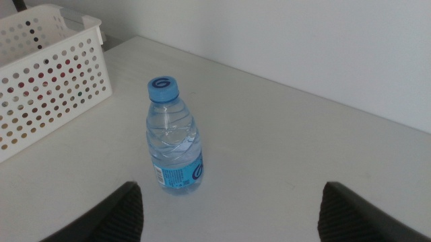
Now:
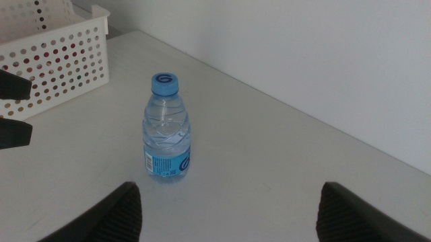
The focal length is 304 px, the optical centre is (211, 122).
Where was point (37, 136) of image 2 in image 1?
[44, 160]
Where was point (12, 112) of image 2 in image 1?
[16, 140]
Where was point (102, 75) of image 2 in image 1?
[103, 88]
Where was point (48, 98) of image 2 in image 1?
[50, 120]
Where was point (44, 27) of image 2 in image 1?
[39, 47]
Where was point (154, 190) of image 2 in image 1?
[170, 204]
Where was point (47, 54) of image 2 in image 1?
[42, 74]
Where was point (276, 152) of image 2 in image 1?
[297, 145]
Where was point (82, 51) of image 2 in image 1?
[78, 66]
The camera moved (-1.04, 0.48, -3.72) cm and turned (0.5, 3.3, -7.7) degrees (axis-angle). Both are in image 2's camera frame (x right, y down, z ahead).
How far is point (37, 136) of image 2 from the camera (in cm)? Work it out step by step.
Match in image 1: (44, 160)
Lens distortion: small
With the camera's turn undone = (44, 160) rotated by (-0.5, -3.3, 7.7) degrees = (16, 139)
Shift in x = 16 - 37 = -21 px
Pixels from centre = 16 - 211 = -195 px
Depth = (focal length · move right - pixels from centre · move ahead) / shift = (304 · (-1.04) - (-195) · (-3.72)) / (-21) = (-316.16 - 725.4) / (-21) = -1041.56 / (-21) = 49.6 cm
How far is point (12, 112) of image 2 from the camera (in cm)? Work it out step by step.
Match in image 1: (16, 140)
Lens distortion: small
With the camera's turn undone = (16, 140) rotated by (-0.5, -3.3, 7.7) degrees = (-11, 115)
Shift in x = -11 - 12 = -23 px
Pixels from centre = -11 - 211 = -222 px
Depth = (focal length · move right - pixels from centre · move ahead) / shift = (304 · (-1.04) - (-222) · (-3.72)) / (-23) = (-316.16 - 825.84) / (-23) = -1142 / (-23) = 49.7 cm
